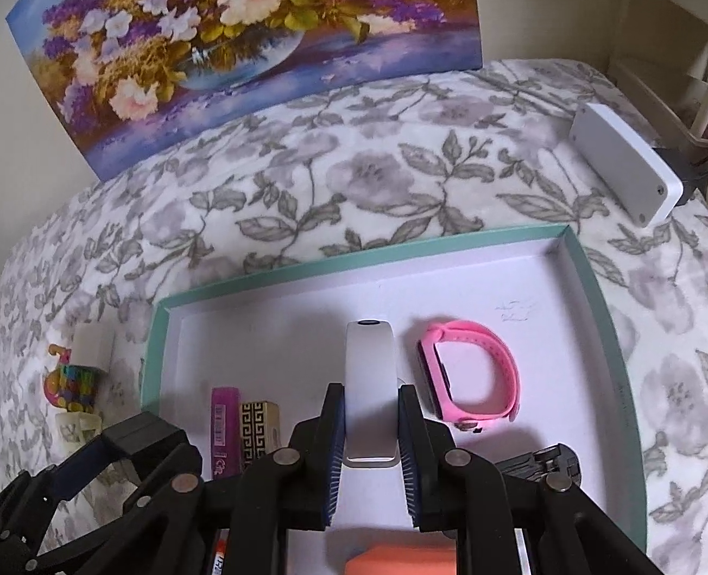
Question: From where this photo was taken, how far away is the surface at (196, 399) (inches)? Round it.
Answer: 8 inches

Question: From where this photo was taken, how far away is the surface at (267, 172) (inches)? Round it.
Answer: 12 inches

Question: From where this photo was taken, how far away is the surface at (246, 170) (inches)? Round it.
Answer: 12 inches

Question: From where this photo was taken, how far away is the surface at (430, 351) (inches)? Round it.
Answer: 7 inches

Question: From where this photo was taken, how far away is the surface at (295, 65) (inches)? Round it.
Answer: 13 inches

